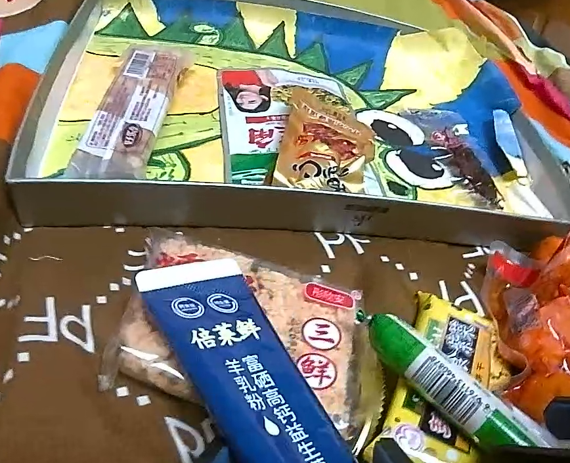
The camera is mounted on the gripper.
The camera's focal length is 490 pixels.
<question>Is the gap between the camera and the green sausage stick at (449, 386) smaller than 0.07 m? Write 1 for yes and 0 for no.</question>
<answer>0</answer>
<question>Depth reading at the orange snack bag at (541, 333)? No need to be exact.</question>
<answer>about 0.19 m</answer>
<question>Identify the one closer to the camera: the crumbly rice cake pack at (326, 352) or the surface at (473, 12).</question>
<answer>the crumbly rice cake pack at (326, 352)</answer>
<question>Is distance camera to the navy blue sachet at (254, 399) smaller than 0.3 m? Write 1 for yes and 0 for no.</question>
<answer>1</answer>
<question>What's the distance between the shallow silver tin tray at (180, 209) and the gold packet at (323, 152)? No need to be exact.</question>
<answer>about 0.09 m</answer>
<question>What depth does the camera see the long brown bar at (133, 107) at? No need to be exact.</question>
<answer>about 0.26 m</answer>
<question>Distance of the shallow silver tin tray at (180, 209) from the lens? No need to be exact.</question>
<answer>about 0.24 m</answer>
